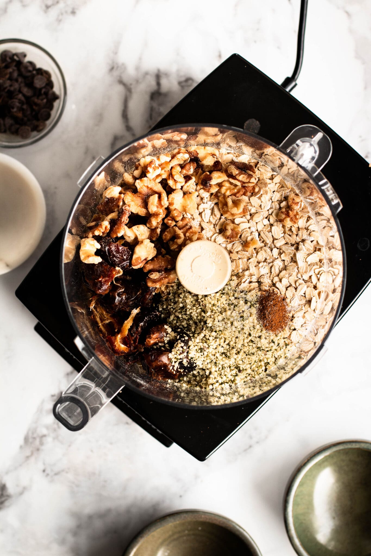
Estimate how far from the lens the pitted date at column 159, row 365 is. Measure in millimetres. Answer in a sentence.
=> From the viewpoint of this photo, the pitted date at column 159, row 365 is 476 millimetres away.
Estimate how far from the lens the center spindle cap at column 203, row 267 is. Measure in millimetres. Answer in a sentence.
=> From the viewpoint of this photo, the center spindle cap at column 203, row 267 is 485 millimetres away.
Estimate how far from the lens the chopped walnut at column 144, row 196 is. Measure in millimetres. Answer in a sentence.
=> From the viewpoint of this photo, the chopped walnut at column 144, row 196 is 484 millimetres away.
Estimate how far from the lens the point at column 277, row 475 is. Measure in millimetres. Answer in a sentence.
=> From the viewpoint of this photo, the point at column 277, row 475 is 588 millimetres away.
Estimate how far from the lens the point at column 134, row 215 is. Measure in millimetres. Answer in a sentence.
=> From the viewpoint of this photo, the point at column 134, row 215 is 489 millimetres away.
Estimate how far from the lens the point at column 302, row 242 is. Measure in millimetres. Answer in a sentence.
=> From the viewpoint of this photo, the point at column 302, row 242 is 493 millimetres away.
